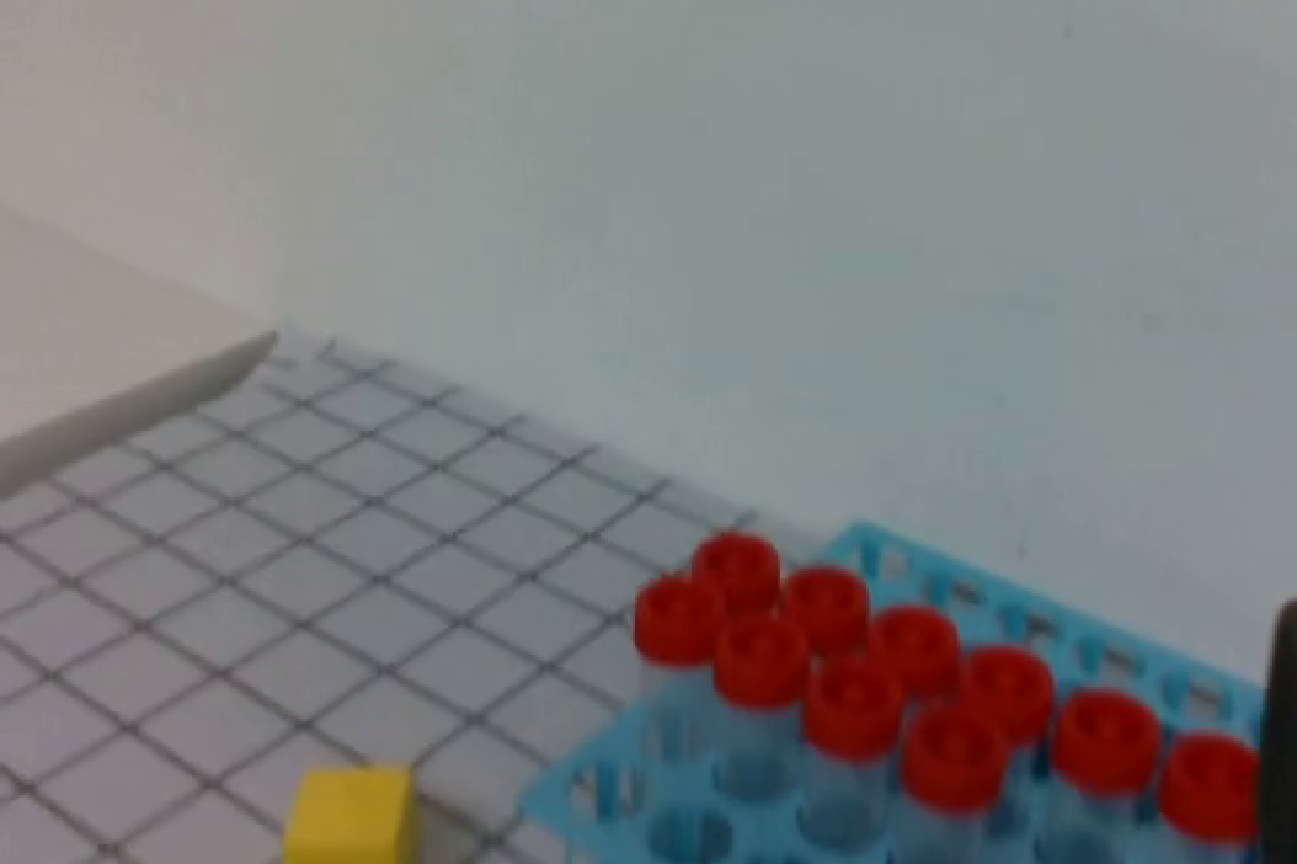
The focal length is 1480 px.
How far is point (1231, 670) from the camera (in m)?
0.55
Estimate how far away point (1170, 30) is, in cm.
48.9
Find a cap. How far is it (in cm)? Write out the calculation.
Pixel: (1108, 734)
Edges: (1056, 730), (1156, 755)
Size in the image = √((1156 - 1056)² + (755 - 730)²) = 103 px
Actual size ≈ 3.0 cm
Depth = focal length · actual size / size in the image = 1480 · 3.0 / 103 = 43.1 cm
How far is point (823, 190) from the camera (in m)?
0.58
